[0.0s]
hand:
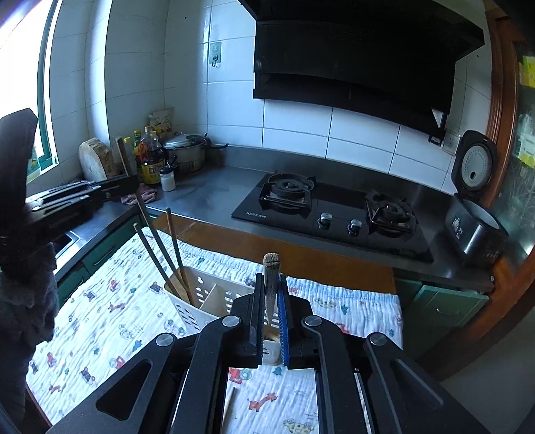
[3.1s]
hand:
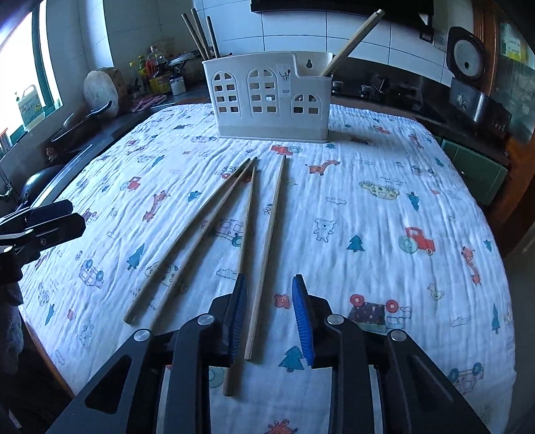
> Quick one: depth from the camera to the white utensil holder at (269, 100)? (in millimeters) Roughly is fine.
Depth: 278 mm.
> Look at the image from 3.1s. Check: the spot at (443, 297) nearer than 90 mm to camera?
No.
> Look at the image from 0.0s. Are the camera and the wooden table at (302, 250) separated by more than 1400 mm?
No.
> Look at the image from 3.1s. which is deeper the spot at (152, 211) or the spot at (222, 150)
The spot at (222, 150) is further.
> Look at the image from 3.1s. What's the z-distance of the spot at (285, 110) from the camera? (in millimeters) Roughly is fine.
The camera is 285 mm from the spot at (285, 110).
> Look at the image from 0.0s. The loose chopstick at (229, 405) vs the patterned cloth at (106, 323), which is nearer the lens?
Pretty sure it's the loose chopstick.
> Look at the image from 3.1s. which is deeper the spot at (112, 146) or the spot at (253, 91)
The spot at (112, 146) is farther.
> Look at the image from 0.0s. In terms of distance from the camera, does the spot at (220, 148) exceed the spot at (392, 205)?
Yes.
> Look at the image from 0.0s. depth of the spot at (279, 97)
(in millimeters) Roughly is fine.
It's roughly 840 mm from the lens.
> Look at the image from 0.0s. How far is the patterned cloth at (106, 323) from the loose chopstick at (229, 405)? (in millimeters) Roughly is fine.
Around 316 mm.
